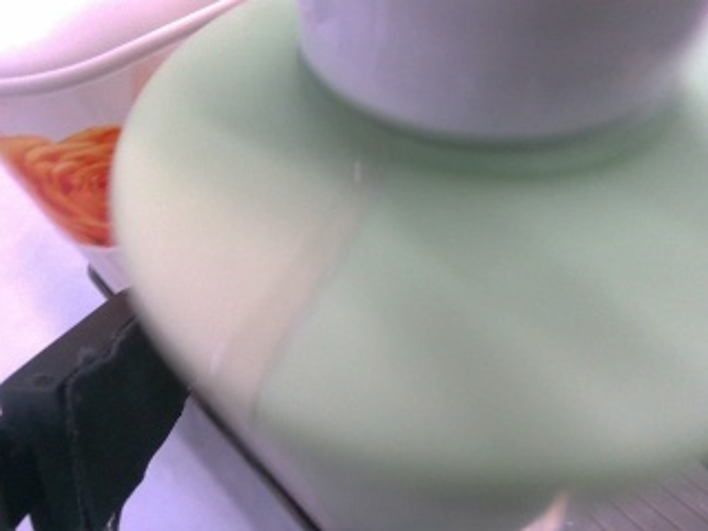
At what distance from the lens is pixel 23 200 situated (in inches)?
12.24

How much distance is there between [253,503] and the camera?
201 millimetres

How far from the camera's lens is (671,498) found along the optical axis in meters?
0.19

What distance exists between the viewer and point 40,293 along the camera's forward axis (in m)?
0.27
